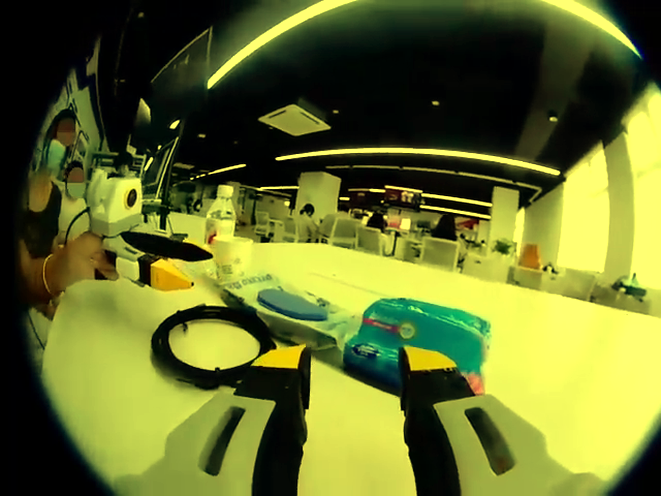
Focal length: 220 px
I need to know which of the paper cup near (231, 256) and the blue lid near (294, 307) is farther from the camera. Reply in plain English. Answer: Of the paper cup near (231, 256) and the blue lid near (294, 307), the more remote from the camera is the paper cup.
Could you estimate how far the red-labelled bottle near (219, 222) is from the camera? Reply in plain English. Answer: Judging by eye, the red-labelled bottle near (219, 222) is 34.9 cm from the camera.
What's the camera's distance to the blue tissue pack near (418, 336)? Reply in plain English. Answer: Seen from the camera, the blue tissue pack near (418, 336) lies at a depth of 17.3 cm.
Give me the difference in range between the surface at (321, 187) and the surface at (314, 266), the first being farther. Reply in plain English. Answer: The additional distance from the camera to the surface at (321, 187), beyond the surface at (314, 266), is 388.0 cm.
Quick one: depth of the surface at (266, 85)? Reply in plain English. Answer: The z-distance from the camera to the surface at (266, 85) is 218.7 cm.
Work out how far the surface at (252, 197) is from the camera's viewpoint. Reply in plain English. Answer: Looking through the camera, the surface at (252, 197) is about 448.7 cm away.
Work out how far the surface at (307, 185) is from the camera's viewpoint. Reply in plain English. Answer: The distance from the camera to the surface at (307, 185) is 451.5 cm.
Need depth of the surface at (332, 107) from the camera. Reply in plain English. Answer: Relative to the camera, the surface at (332, 107) sits at a depth of 273.5 cm.
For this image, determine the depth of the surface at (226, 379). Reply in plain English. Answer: The z-distance from the camera to the surface at (226, 379) is 12.7 cm.
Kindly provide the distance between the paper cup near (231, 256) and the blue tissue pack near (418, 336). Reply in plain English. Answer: Taking depth into account, the paper cup near (231, 256) and the blue tissue pack near (418, 336) are 29.6 cm apart.
